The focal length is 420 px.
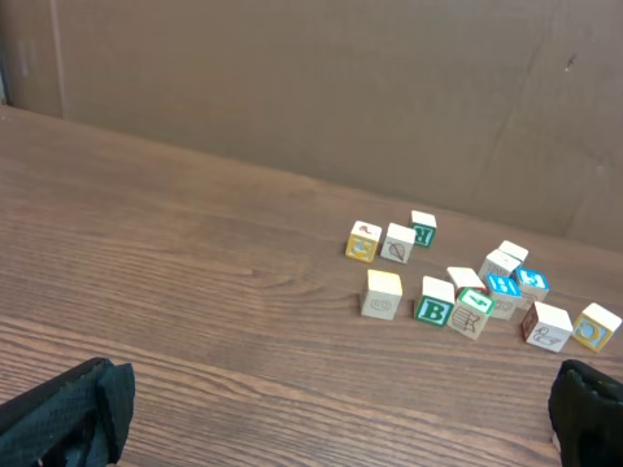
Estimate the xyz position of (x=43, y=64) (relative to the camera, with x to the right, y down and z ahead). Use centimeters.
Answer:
(-42.0, -26.6, 67.0)

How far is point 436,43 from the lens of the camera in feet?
1.738

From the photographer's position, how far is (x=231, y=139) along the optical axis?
654 millimetres

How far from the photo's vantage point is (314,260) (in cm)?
44.4

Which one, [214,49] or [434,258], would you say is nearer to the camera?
[434,258]

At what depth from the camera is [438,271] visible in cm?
46.8

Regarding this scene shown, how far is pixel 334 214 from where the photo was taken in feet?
1.774

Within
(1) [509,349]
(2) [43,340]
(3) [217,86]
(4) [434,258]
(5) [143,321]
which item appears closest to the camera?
(2) [43,340]

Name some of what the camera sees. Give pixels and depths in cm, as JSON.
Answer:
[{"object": "plain brown board wall", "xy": [297, 105], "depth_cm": 60.7}]

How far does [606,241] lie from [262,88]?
55.5cm

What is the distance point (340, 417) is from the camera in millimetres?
285

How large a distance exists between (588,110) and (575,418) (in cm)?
58.8

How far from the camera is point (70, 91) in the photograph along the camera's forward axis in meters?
0.679

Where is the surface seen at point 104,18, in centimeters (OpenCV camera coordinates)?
(-29.8, -31.0, 61.3)

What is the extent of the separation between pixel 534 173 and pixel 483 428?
41.1 centimetres

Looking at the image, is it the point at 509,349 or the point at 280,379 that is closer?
the point at 280,379

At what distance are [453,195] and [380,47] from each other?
233mm

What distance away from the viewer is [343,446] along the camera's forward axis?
26.7 cm
